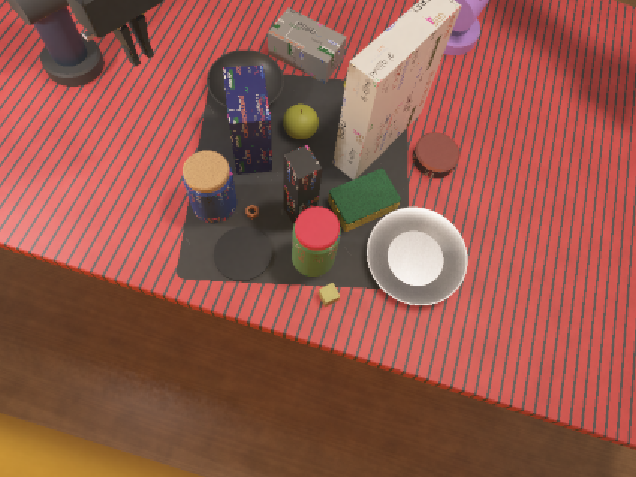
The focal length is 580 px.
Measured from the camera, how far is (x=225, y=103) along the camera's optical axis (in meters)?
1.06

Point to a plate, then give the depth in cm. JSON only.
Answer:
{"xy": [416, 256], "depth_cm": 98.7}

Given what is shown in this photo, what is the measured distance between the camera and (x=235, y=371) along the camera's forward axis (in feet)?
5.67

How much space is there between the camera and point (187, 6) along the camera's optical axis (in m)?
1.16

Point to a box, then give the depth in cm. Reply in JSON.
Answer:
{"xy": [392, 81], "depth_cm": 80.4}

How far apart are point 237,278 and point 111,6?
1.512ft

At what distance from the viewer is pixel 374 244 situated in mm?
978

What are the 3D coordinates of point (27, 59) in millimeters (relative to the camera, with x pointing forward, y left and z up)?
(1092, 519, 329)

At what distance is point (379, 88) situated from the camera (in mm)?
778

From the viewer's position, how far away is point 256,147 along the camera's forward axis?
948 mm

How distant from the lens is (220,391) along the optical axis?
1.71 m

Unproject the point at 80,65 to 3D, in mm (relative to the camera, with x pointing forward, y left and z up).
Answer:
(1053, 414, 309)

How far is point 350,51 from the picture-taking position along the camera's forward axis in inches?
44.93

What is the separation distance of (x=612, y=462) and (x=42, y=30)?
1790 mm

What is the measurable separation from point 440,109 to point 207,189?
1.628 feet

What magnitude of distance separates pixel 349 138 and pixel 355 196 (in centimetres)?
10.6
